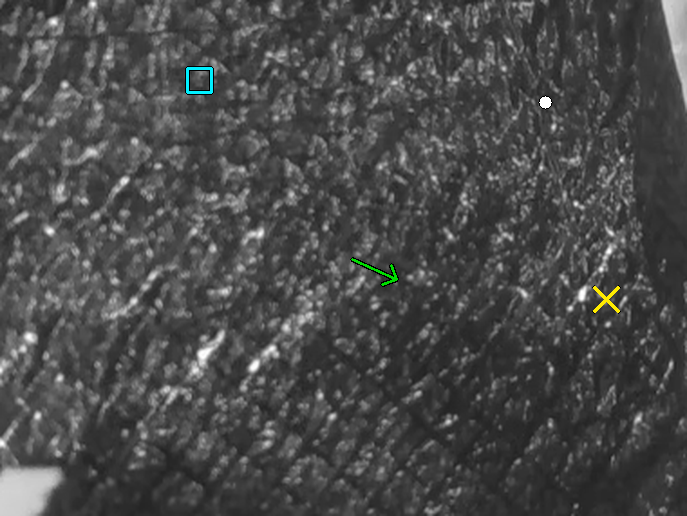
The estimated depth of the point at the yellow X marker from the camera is 0.23m.
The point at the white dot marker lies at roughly 0.24m from the camera.
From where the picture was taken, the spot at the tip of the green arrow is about 0.22m away.
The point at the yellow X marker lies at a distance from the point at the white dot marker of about 0.05m.
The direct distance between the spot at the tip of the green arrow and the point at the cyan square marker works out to 0.06m.
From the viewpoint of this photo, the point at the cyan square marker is 0.22m away.
